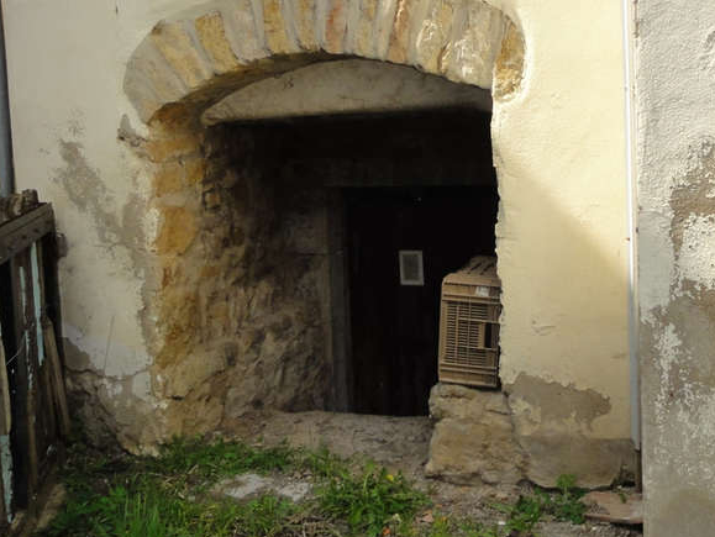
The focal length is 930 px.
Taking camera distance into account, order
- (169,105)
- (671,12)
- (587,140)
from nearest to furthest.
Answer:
(671,12)
(587,140)
(169,105)

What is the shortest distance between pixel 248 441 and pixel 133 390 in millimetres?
553

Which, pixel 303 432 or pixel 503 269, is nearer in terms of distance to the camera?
pixel 503 269

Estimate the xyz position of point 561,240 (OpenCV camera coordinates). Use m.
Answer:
(0.73, -0.10, 3.29)

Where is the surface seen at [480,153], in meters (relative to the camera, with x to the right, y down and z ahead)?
(0.66, -0.61, 4.86)

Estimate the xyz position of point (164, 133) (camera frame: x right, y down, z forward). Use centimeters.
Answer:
(-79, -56, 391)

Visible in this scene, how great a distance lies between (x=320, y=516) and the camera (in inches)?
138

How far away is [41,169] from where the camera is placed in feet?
13.3

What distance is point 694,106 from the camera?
2198 millimetres

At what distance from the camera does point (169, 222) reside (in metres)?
3.96

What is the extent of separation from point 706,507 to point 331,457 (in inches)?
74.7

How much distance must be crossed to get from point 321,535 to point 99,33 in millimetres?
2152

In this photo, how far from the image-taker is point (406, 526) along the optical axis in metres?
3.40

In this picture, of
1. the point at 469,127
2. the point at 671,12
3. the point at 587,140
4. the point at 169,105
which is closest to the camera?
the point at 671,12

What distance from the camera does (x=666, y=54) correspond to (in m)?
2.20

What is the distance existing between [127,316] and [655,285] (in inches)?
94.0

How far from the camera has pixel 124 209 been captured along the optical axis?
393 centimetres

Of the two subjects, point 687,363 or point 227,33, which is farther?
point 227,33

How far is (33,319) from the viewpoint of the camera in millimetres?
3740

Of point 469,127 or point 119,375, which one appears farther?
point 469,127

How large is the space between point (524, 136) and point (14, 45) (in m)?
2.19

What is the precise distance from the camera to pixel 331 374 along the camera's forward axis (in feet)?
18.1

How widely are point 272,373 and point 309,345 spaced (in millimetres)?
468
